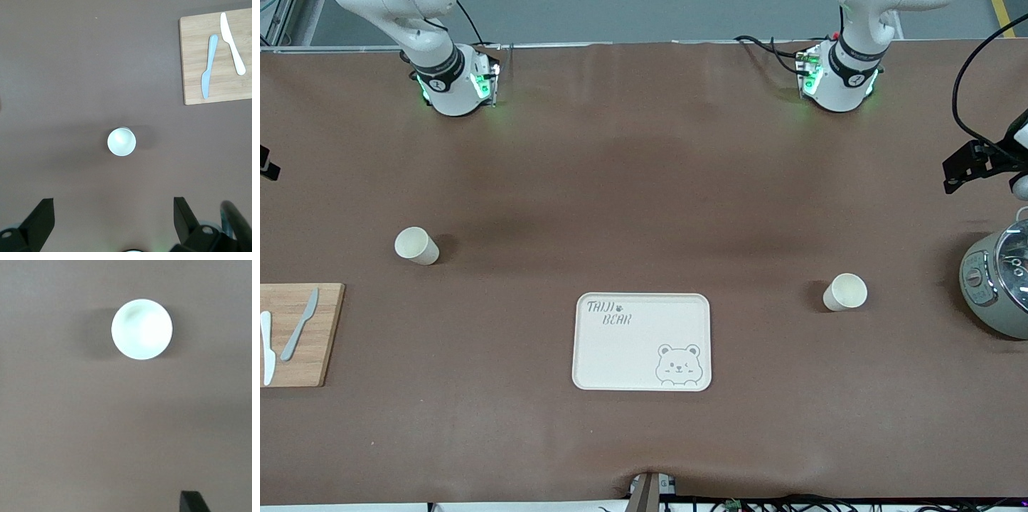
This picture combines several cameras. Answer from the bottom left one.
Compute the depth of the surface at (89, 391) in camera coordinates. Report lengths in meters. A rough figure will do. Close to 0.59 m.
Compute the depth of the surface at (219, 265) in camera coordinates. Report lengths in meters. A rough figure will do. Close to 0.56 m.
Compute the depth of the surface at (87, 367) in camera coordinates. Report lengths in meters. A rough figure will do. Close to 0.59 m.
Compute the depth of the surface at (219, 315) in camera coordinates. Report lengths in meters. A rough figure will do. Close to 0.58 m.
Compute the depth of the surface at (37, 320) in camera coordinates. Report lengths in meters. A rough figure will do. Close to 0.57 m.
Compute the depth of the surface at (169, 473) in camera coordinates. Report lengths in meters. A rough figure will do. Close to 0.62 m.
